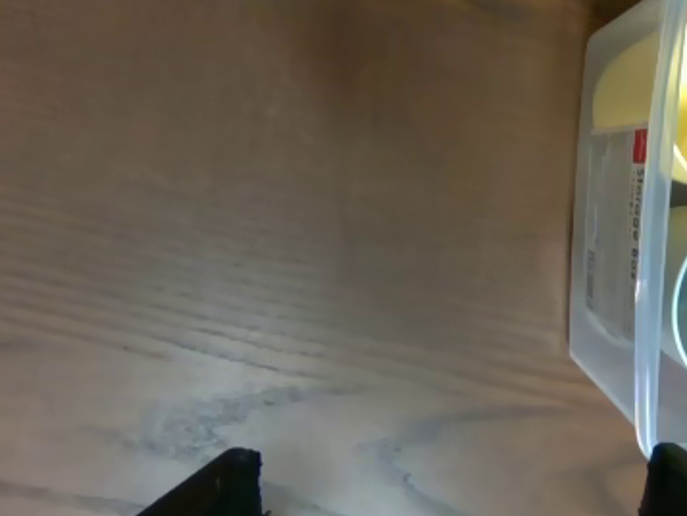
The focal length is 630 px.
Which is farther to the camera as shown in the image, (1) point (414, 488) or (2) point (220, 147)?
(1) point (414, 488)

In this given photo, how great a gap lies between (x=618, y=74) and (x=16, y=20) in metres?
0.24

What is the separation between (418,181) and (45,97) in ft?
0.52

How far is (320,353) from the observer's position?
298 mm

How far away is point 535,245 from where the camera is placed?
29.5 centimetres

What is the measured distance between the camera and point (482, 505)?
0.31 meters

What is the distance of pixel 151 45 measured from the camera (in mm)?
275

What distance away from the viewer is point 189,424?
0.986ft

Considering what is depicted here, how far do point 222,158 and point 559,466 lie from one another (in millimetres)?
226

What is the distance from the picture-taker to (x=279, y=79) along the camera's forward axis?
10.97 inches

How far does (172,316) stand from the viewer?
0.29 m

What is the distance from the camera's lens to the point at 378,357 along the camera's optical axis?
300mm

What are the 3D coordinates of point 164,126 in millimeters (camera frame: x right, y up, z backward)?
(-74, 56, -280)

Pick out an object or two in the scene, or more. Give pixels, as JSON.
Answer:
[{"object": "clear rectangular plastic container", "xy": [612, 297]}]

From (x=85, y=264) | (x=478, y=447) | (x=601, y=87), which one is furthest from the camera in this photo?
(x=478, y=447)

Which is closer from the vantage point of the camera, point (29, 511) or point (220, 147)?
point (220, 147)

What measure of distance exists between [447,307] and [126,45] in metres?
0.18

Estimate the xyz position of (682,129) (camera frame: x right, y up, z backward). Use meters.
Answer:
(0.154, 0.059, -0.264)
